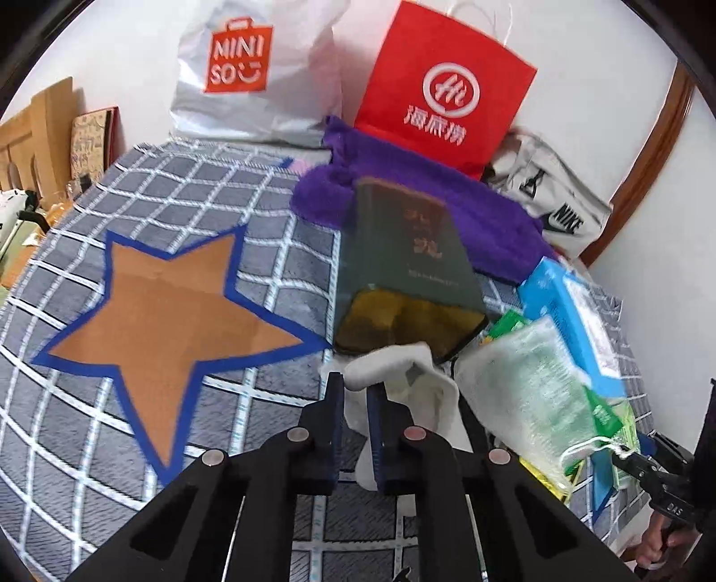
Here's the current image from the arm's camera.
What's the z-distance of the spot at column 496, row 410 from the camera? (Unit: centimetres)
Close to 12.6 centimetres.
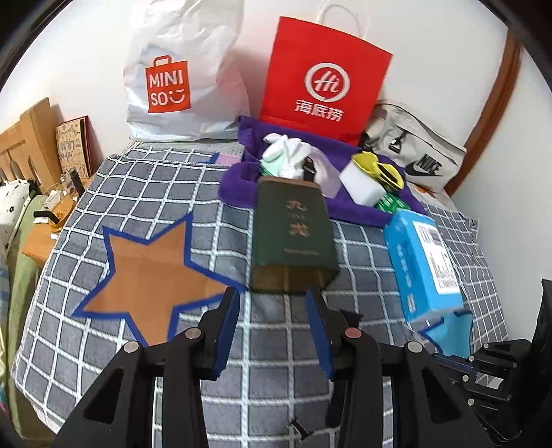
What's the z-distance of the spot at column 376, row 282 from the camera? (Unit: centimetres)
Close to 25.6 centimetres.
